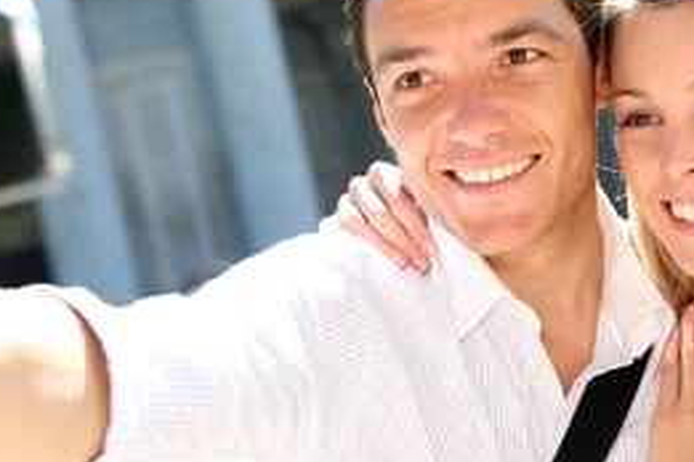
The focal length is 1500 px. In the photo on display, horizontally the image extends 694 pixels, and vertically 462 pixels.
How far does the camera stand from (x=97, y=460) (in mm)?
1791

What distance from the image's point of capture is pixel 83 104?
91.4ft

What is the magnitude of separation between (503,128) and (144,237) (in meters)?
29.0

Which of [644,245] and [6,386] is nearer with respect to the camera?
[6,386]

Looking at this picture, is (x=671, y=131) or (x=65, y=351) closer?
(x=65, y=351)

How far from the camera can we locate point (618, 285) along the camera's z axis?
261cm

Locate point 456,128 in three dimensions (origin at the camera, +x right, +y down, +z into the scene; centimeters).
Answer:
(18, -17, 249)

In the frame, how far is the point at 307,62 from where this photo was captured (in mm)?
34687

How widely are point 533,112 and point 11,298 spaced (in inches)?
42.8

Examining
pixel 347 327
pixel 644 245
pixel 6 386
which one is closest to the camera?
pixel 6 386

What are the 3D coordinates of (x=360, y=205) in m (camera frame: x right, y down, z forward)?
(0.03, -0.05, 2.78)

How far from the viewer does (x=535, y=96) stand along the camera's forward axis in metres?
2.50

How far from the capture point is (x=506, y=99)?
2499 millimetres

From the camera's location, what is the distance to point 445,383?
2.34 meters

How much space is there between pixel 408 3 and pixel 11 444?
1191 millimetres

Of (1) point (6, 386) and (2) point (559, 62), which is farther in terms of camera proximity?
(2) point (559, 62)

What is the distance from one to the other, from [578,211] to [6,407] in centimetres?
128

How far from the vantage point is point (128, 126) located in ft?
104

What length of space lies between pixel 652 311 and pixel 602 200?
9.8 inches

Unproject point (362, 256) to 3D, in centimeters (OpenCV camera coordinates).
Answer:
(3, 4, 253)

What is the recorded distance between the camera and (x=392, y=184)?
2.83 m

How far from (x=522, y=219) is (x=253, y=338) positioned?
54cm

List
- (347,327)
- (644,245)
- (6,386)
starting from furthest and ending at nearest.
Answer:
(644,245) > (347,327) > (6,386)
